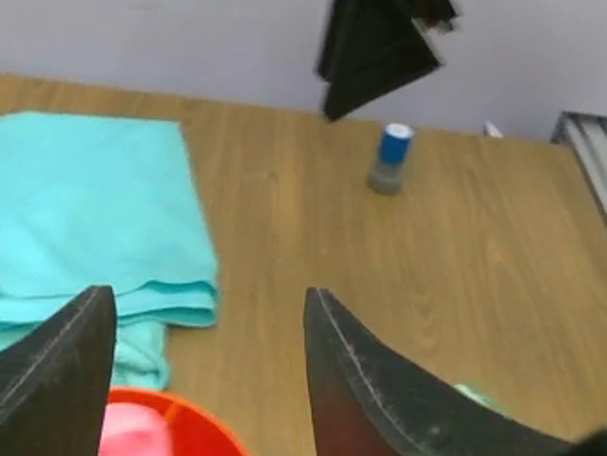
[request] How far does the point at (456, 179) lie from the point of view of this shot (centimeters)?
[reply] 70.6 centimeters
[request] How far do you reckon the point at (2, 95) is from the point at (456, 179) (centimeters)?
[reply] 47.1 centimeters
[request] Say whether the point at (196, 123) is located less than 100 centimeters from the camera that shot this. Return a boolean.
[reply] True
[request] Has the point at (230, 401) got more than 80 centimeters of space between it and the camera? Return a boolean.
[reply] False
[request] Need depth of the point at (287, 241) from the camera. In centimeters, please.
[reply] 60.3 centimeters
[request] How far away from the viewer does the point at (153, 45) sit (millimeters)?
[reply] 754 millimeters
